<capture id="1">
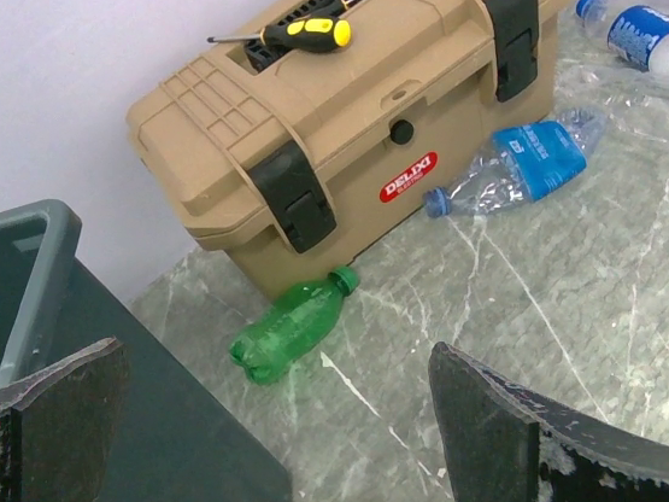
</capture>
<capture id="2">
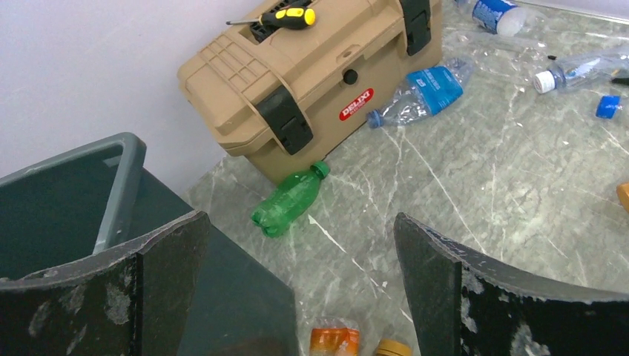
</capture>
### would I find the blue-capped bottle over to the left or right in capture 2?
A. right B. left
A

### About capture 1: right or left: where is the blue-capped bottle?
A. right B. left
A

